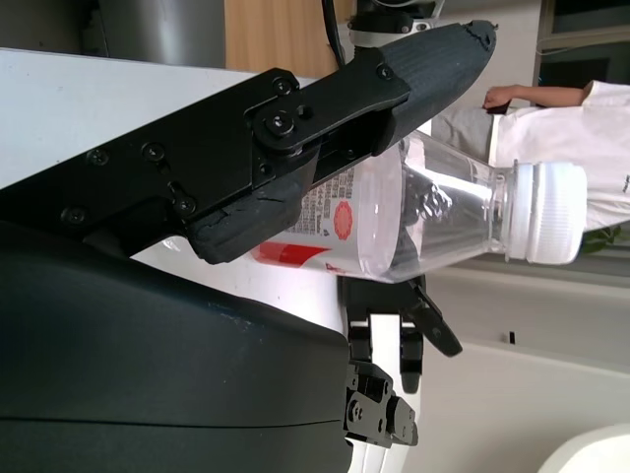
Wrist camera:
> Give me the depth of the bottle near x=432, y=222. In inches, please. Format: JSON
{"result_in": 4.6}
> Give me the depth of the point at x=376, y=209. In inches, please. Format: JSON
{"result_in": 4.6}
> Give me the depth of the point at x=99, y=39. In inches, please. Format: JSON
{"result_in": 10.6}
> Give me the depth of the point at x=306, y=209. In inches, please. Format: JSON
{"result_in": 4.9}
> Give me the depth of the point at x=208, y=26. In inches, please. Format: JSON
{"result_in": 11.3}
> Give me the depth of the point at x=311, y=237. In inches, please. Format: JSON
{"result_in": 5.0}
